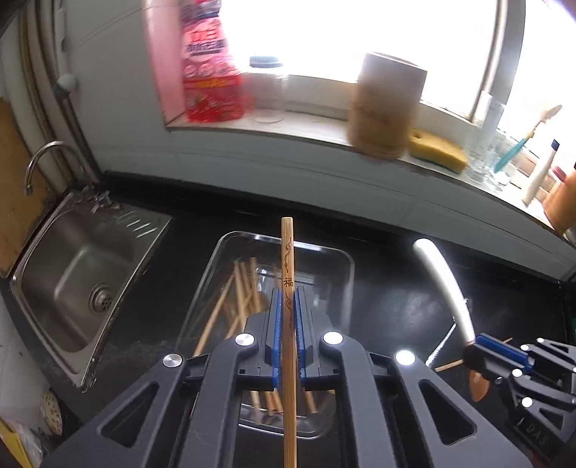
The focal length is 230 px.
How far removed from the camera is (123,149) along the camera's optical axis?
411 mm

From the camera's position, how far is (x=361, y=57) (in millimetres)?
208

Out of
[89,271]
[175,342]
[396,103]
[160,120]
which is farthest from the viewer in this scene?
[89,271]

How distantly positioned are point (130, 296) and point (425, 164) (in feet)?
1.679

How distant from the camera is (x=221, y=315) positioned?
306 mm

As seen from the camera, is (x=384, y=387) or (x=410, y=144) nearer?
(x=384, y=387)

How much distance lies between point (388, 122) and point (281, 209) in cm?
23.6

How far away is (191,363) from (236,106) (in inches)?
14.11

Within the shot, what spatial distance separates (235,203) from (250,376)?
1.285ft

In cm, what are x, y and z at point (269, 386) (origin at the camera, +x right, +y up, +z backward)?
(-0.6, -5.0, -6.4)

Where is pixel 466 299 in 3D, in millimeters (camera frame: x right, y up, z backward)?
(339, -123, -329)

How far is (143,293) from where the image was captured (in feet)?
1.058

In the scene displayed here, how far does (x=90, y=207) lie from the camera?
1.230 feet

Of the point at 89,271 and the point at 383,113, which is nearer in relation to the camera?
the point at 383,113

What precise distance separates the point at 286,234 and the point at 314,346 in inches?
2.78

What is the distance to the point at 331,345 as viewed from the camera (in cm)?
7.3

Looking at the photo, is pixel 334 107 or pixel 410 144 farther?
pixel 334 107

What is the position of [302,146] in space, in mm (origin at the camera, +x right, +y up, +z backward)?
(21, 127, -320)

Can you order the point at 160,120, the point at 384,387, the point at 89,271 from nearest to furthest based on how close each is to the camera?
the point at 384,387
the point at 160,120
the point at 89,271

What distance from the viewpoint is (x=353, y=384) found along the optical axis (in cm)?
5.6

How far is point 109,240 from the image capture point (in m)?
0.488

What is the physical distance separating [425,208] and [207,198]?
0.403m

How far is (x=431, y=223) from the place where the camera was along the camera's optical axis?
35.2 cm
